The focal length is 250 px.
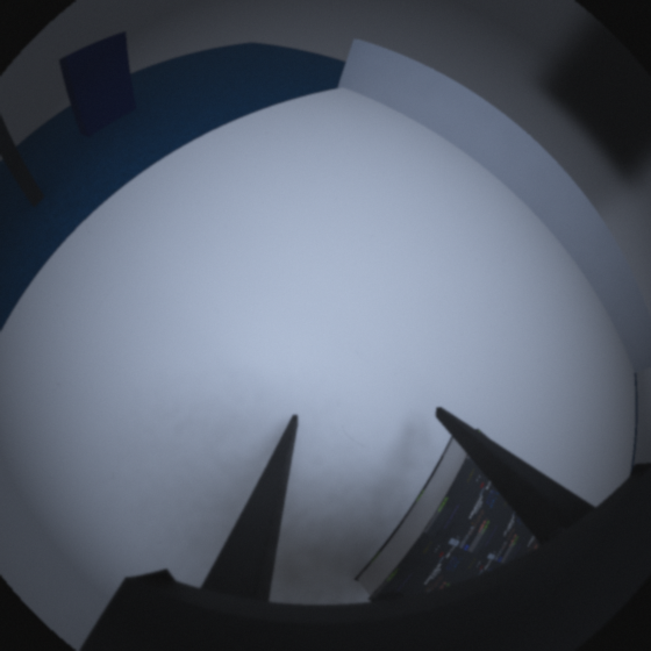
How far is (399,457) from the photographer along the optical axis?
0.488 ft

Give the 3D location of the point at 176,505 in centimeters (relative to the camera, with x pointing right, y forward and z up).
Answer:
(-8.9, 10.7, -10.7)

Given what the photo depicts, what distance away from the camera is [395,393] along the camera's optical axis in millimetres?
164

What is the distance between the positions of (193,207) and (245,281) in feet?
0.298

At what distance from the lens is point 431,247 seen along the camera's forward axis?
224 mm

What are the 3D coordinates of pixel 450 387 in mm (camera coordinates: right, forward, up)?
(96, 176, -48)

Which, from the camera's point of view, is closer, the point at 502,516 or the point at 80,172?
the point at 502,516

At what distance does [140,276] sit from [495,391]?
0.303 meters

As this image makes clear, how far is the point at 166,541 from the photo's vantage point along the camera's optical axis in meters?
0.095

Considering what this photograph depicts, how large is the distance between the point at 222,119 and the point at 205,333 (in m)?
1.803

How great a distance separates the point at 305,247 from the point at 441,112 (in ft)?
1.408

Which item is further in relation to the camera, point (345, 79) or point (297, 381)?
point (345, 79)

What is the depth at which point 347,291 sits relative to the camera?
18.3 cm

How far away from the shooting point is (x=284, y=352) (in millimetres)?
157

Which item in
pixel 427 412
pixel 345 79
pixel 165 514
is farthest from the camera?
pixel 345 79

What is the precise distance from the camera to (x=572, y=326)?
0.872ft

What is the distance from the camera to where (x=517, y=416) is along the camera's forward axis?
0.599 feet
